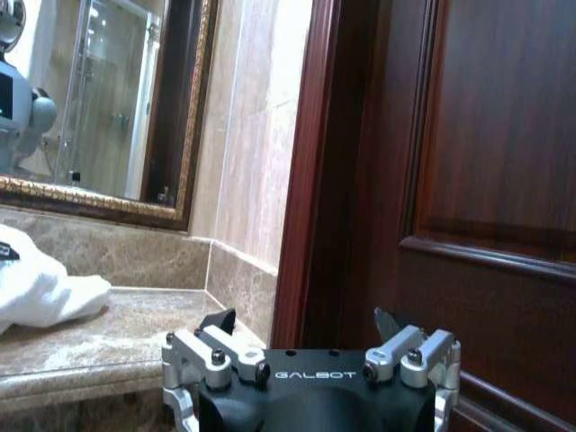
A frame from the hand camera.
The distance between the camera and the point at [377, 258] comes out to fifty-one centimetres.
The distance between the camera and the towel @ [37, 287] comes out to forty-three centimetres.
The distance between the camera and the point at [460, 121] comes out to forty-four centimetres.
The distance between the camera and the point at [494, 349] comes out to thirty-seven centimetres.
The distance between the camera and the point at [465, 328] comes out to thirty-nine centimetres.
